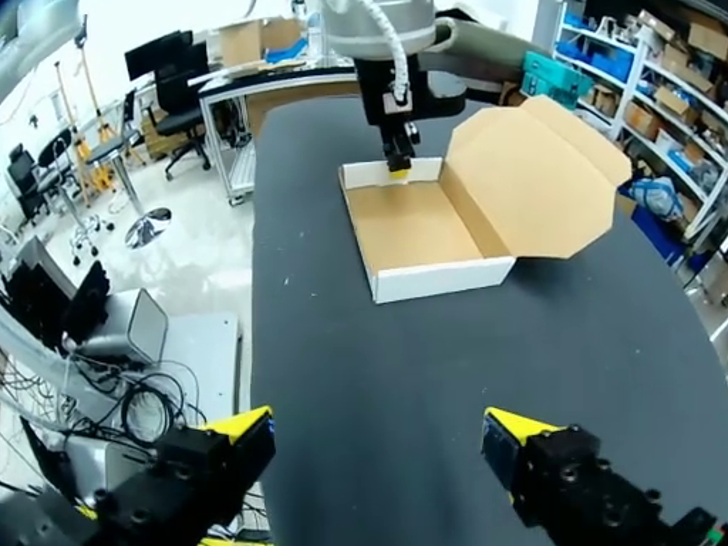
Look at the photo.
closer to camera: the surface at <340, 471> or the surface at <577, 140>? Use a full sentence. Looking at the surface at <340, 471> and the surface at <577, 140>, the camera sits closer to the surface at <340, 471>.
closer to camera: the surface at <258, 283> or the box located at <418, 225>? Use a full sentence. Looking at the surface at <258, 283> and the box located at <418, 225>, the camera sits closer to the surface at <258, 283>.
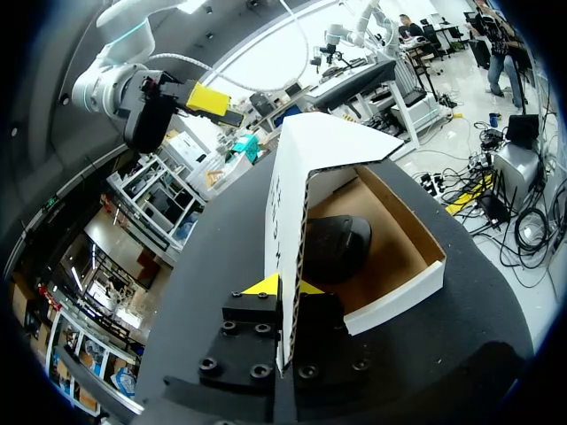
closer to camera: the phone stand located at <337, 248> or the surface at <390, 68>? Use a full sentence. Looking at the phone stand located at <337, 248> and the surface at <390, 68>, the camera sits closer to the phone stand located at <337, 248>.
closer to camera: the surface at <415, 235> or the surface at <283, 97>? Use a full sentence. Looking at the surface at <415, 235> and the surface at <283, 97>, the camera sits closer to the surface at <415, 235>.
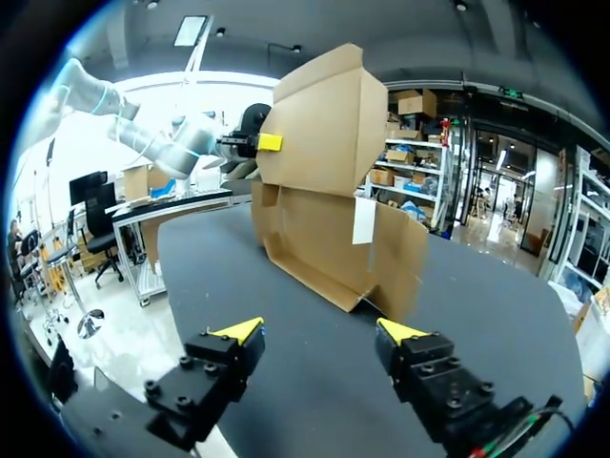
closer to camera: the surface at <451, 137> or the surface at <301, 415>? Use a full sentence. Looking at the surface at <451, 137> and the surface at <301, 415>, the camera sits closer to the surface at <301, 415>.
closer to camera: the surface at <294, 394> or the cardboard box located at <324, 219>? Use a full sentence. Looking at the surface at <294, 394> and the cardboard box located at <324, 219>, the camera sits closer to the surface at <294, 394>.
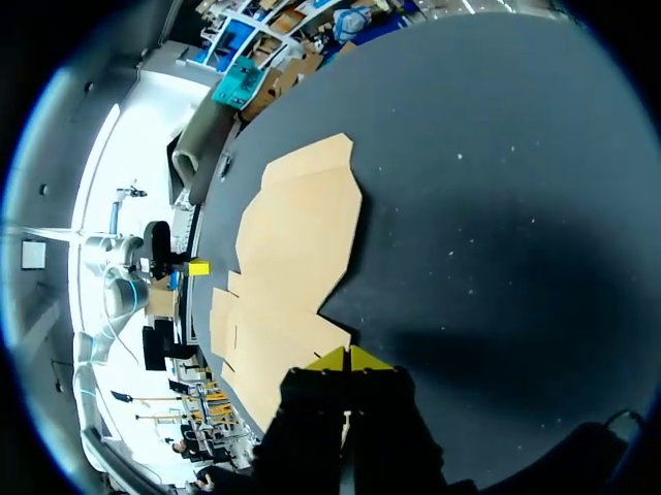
closer to camera: the surface at <222, 136> or the surface at <269, 307>? Use a full sentence. Looking at the surface at <222, 136> and the surface at <269, 307>, the camera sits closer to the surface at <269, 307>.
closer to camera: the surface at <401, 259> or the cardboard located at <294, 248>? Use a full sentence. Looking at the surface at <401, 259> and the cardboard located at <294, 248>, the camera sits closer to the surface at <401, 259>.
